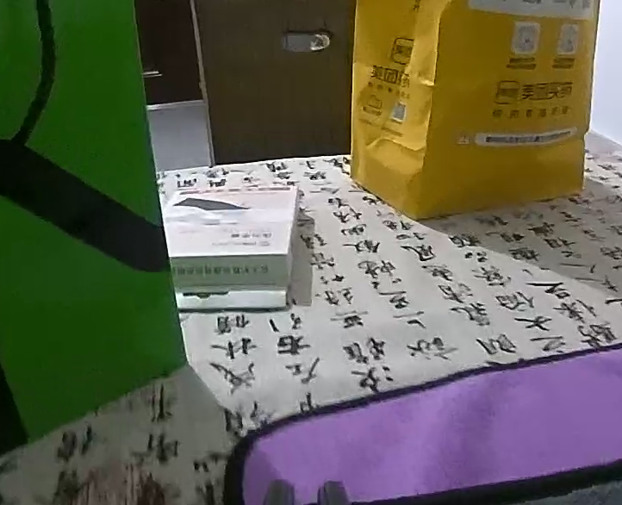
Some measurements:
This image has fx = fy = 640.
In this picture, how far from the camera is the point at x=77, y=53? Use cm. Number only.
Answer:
23.3
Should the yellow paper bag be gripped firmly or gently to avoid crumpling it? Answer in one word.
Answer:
Gently
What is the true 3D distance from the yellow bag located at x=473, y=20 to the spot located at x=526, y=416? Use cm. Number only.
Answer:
27.4
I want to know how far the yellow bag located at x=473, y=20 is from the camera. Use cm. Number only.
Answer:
40.9
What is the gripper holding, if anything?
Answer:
Nothing
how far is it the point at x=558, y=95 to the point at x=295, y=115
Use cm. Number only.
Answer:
75.3
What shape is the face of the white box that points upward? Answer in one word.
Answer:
Rectangular
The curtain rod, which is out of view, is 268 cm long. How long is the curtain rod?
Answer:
268 cm
